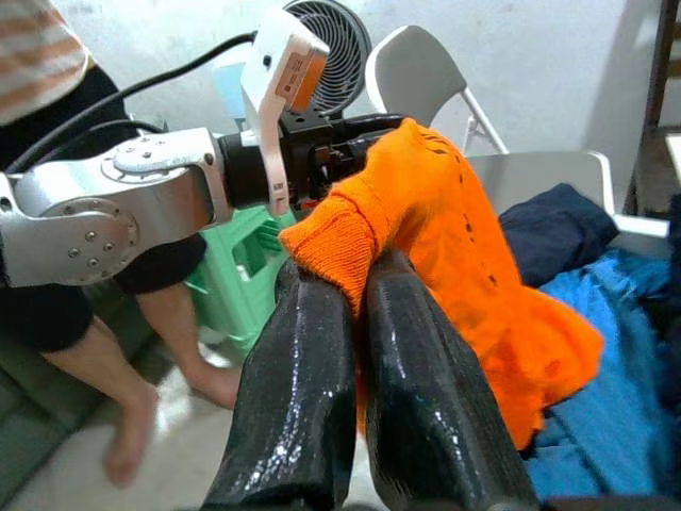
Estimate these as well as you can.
Question: What's the range from the camera to the surface at (x=131, y=376) (cm)? No need to be exact. Number only.
Answer: 107

Question: What's the range from the camera to the surface at (x=298, y=192) (cm)? No need to be exact. Number only.
Answer: 29

Question: What's the range from the camera to the surface at (x=208, y=350) (cm)? No need to be exact. Number only.
Answer: 123

